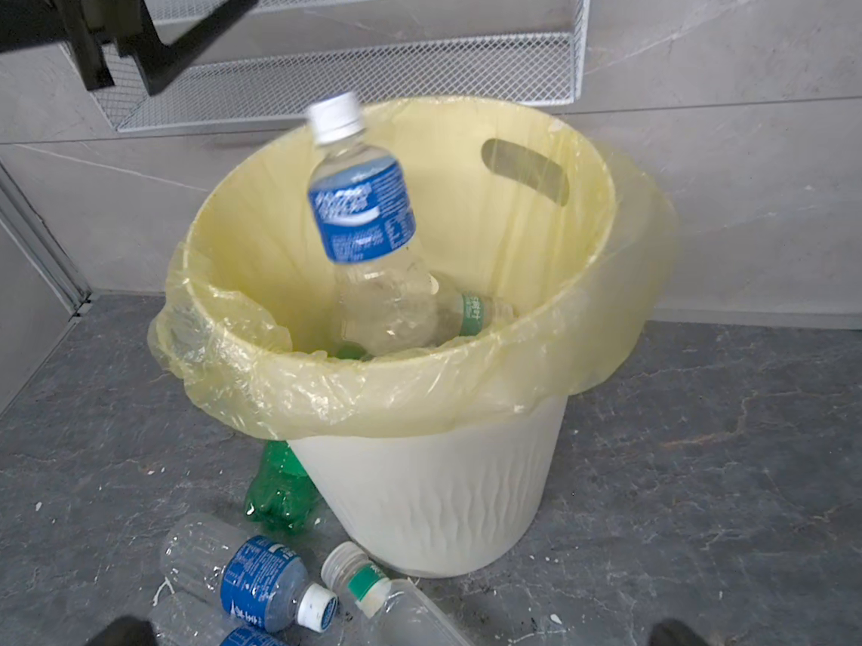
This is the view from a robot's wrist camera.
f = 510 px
After a pan to centre the blue-labelled bottle @ (237, 569) that stops halfway, on which side of centre does the blue-labelled bottle @ (237, 569) remain, right or left? left
If someone wants the gripper to touch the blue-labelled bottle @ (237, 569), which way, right or left, should they move it in the camera's view? left
